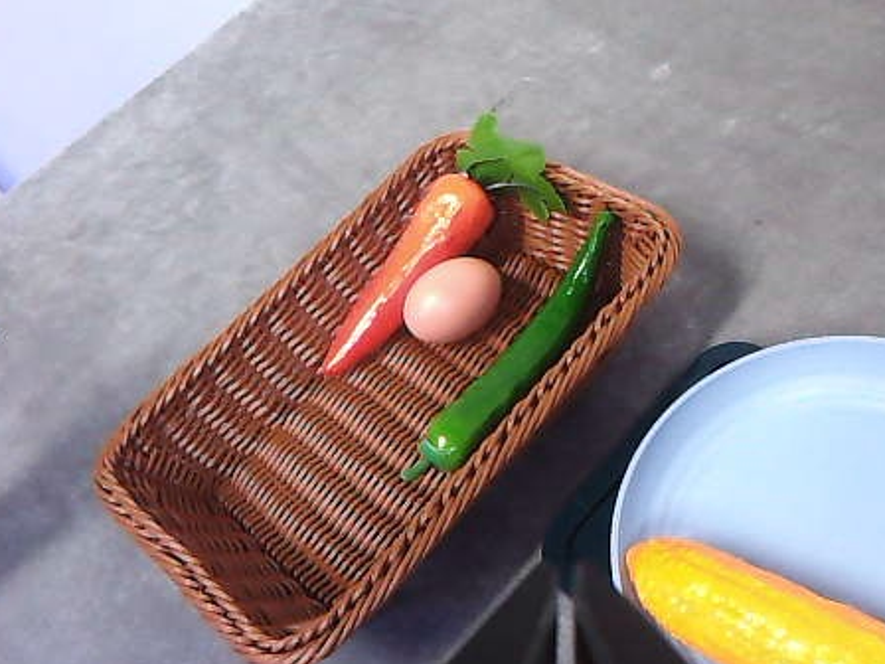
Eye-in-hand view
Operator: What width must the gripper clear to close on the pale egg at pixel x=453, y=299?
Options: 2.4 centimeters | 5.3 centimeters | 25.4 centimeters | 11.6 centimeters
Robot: 5.3 centimeters
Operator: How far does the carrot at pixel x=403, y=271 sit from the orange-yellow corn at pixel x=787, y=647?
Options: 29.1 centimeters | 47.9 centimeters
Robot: 29.1 centimeters
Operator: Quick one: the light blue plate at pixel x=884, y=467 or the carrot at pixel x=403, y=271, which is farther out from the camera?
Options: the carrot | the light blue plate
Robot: the carrot
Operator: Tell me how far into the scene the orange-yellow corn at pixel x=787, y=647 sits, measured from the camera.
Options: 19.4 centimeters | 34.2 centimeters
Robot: 34.2 centimeters
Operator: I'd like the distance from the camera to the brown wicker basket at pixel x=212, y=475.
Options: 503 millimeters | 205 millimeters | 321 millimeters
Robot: 503 millimeters
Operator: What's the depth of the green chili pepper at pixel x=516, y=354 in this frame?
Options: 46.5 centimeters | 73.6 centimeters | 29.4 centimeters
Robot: 46.5 centimeters
